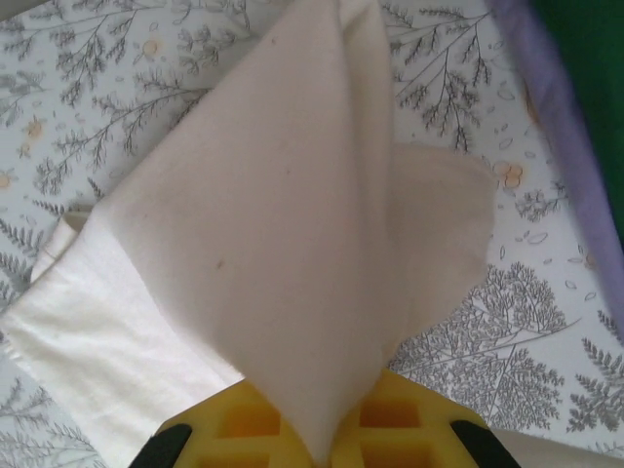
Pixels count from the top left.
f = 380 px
Q1. how far away is the spot at 140,304 from the camera in this shot
Report lengths in centimetres.
A1. roughly 22.9 cm

Q2. Tell me the distance from the viewpoint to the spot at 504,48. Report lengths in centimetres.
A2. roughly 21.5 cm

Q3. Quick sanity check: the spot at 461,185 more than 9 cm out from the camera? (yes/no)
A3. yes

Q4. From this vantage point, how far off is the spot at 126,280, in centimetres?
A4. roughly 22.9 cm

Q5. Where along the depth axis is the spot at 516,174, counting from the camera, in centimetres?
A5. roughly 21.7 cm

Q6. Tell me how far into the scene the spot at 589,164 sits, measured from the camera. Report lengths in centimetres.
A6. roughly 19.2 cm

Q7. What's the spatial distance between the spot at 478,89 and the spot at 504,48, in centimetres?
A7. roughly 2.7 cm

